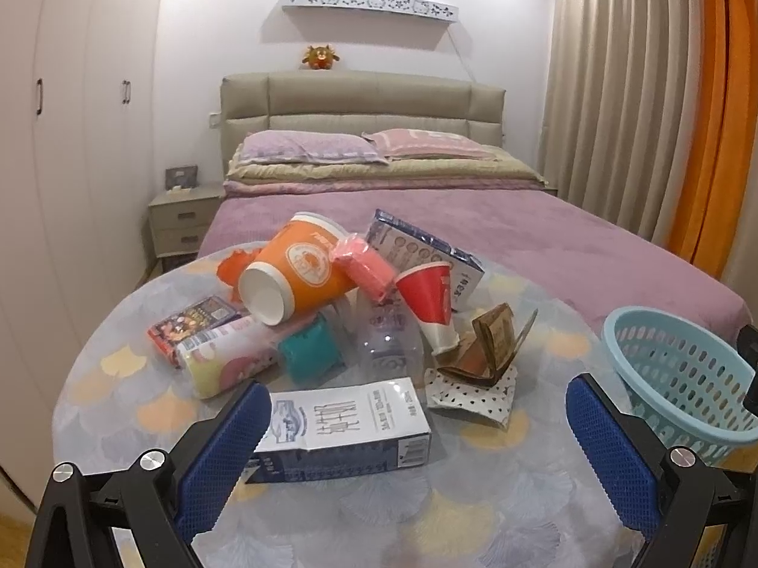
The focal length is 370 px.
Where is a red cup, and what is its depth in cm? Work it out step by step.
Pixel: (429, 294)
Edges: (421, 264), (433, 353)
Size in the image = sqrt((433 - 421)^2 + (353 - 264)^2) = 90 px
Real size: about 7.6 cm
Distance = focal length * real size / size in the image = 370 * 7.6 / 90 = 31.2 cm
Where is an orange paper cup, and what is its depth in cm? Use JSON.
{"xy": [298, 271], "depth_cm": 29.4}
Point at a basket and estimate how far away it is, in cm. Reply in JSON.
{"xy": [678, 379], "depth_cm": 47.3}
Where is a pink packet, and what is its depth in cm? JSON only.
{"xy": [362, 271], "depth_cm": 33.2}
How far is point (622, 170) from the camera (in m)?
2.057
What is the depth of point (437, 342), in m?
0.290
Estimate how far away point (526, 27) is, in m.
2.390
